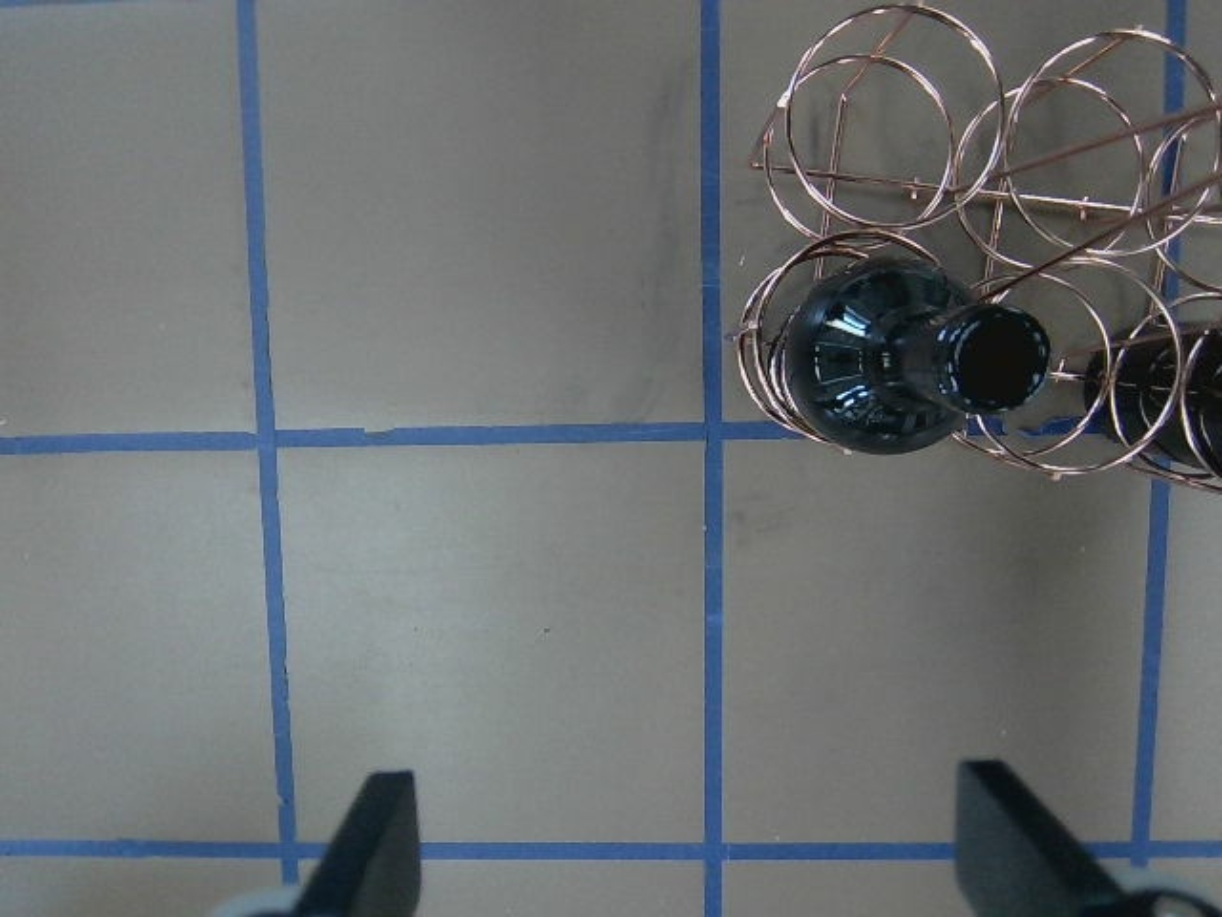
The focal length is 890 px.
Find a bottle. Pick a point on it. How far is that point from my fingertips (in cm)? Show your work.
Where the fingertips would meet: pixel (680, 778), depth ≈ 16.0 cm
Bottle: pixel (892, 354), depth ≈ 27.6 cm
Ahead = object depth - fingertip depth = 27.6 - 16.0 = 11.6 cm
Right of the fingertips ≈ 7.4 cm
Down from the fingertips ≈ -9.0 cm
Total distance = √(ahead² + right² + down²) = √(11.6² + 7.4² + (-9.0)²) = 16.4 cm
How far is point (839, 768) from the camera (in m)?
0.496
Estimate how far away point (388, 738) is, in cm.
50.4
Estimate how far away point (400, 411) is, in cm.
48.5
